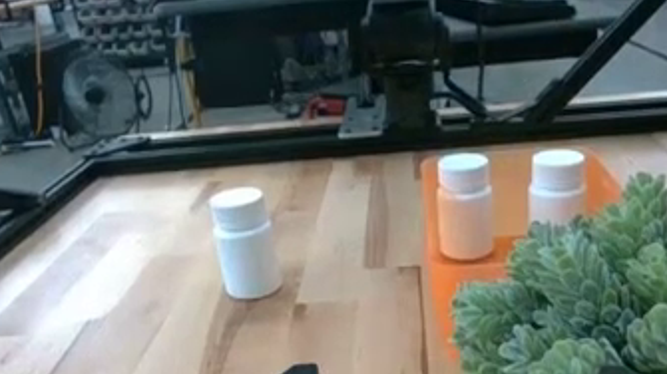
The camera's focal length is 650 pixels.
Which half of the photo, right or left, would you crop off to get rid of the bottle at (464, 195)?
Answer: Right.
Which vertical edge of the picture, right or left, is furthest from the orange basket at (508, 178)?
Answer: Left.
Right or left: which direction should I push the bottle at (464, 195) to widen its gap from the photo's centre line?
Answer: Right.
